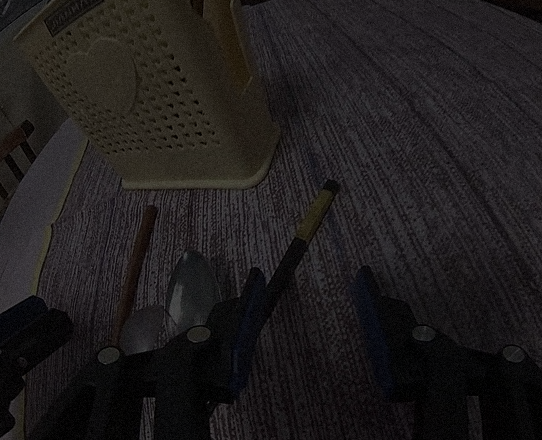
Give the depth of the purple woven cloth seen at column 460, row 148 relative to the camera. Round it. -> 16cm
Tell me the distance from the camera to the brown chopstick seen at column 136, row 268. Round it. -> 18cm
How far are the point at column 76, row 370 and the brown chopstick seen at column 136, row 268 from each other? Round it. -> 8cm
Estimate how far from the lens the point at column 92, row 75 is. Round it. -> 14cm
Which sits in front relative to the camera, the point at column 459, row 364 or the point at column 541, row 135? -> the point at column 459, row 364
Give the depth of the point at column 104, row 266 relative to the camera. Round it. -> 20cm
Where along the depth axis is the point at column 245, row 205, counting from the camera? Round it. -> 19cm
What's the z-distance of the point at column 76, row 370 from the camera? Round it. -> 15cm
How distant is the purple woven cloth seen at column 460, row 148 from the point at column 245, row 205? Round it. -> 14cm
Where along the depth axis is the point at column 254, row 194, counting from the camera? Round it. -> 19cm
